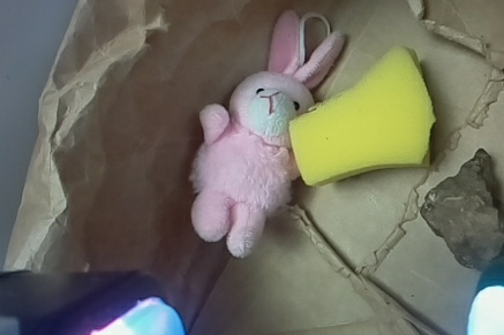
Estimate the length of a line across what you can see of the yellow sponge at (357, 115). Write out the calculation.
Actual size ≈ 5.2 cm
Edge pixels: (289, 128), (431, 103)
Size in pixels = sqrt((431 - 289)^2 + (128 - 103)^2) = 144 px
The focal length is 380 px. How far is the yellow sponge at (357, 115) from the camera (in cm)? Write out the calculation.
Distance = focal length * actual size / size in pixels = 380 * 5.2 / 144 = 13.7 cm
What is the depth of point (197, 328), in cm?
18.9
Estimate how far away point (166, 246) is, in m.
0.172
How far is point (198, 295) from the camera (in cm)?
18.9
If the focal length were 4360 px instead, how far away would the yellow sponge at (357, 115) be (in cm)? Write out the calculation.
Distance = focal length * actual size / size in pixels = 4360 * 5.2 / 144 = 157.4 cm
